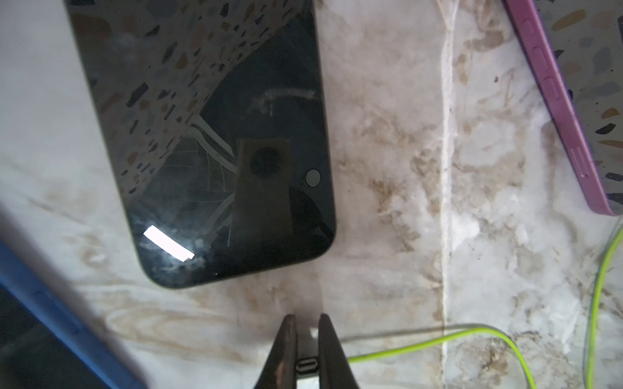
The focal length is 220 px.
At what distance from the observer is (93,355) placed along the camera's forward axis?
0.076 m

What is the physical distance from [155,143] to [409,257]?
4.30 inches

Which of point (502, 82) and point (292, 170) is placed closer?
point (292, 170)

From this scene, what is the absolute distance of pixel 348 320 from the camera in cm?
10.0

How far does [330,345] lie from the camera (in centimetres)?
7.4

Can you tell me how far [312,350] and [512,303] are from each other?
0.371ft

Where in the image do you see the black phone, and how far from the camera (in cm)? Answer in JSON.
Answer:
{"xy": [219, 151], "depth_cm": 7.3}

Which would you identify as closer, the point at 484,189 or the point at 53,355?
the point at 53,355

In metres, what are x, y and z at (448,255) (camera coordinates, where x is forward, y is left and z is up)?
(0.106, -0.069, -0.024)

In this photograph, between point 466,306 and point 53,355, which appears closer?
point 53,355

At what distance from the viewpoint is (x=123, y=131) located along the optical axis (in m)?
0.066

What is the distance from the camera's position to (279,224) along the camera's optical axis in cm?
8.1

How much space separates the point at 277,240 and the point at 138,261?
4.6cm

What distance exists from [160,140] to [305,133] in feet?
0.153

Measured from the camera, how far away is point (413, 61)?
0.291 ft

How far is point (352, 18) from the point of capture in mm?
81

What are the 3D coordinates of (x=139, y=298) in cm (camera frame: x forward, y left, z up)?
(8.0, 6.2, -3.3)

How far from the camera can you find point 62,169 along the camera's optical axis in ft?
0.228
